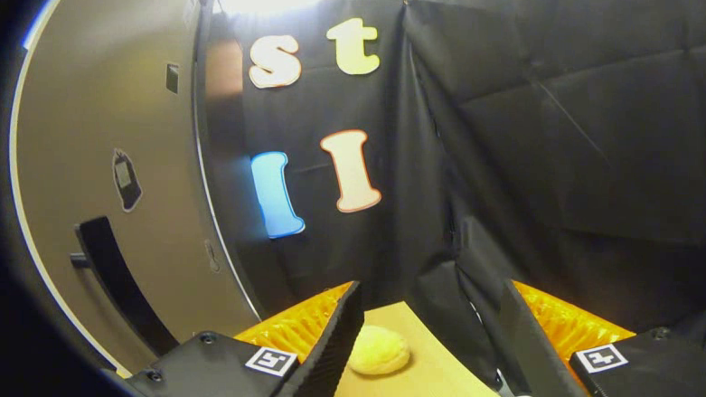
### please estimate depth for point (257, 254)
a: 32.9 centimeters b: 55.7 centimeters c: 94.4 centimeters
b

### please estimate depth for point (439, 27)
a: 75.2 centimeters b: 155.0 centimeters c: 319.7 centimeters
a

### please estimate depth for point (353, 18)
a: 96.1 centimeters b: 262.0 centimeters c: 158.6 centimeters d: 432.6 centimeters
a

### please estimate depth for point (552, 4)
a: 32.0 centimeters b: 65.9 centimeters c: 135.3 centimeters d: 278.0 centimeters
a

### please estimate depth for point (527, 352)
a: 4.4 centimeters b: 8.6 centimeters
b

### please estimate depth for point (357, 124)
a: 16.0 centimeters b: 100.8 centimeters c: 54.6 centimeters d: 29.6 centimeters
b

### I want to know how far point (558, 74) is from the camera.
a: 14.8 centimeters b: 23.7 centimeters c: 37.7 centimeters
c

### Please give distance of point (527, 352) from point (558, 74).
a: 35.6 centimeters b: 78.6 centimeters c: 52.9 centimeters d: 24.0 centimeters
c

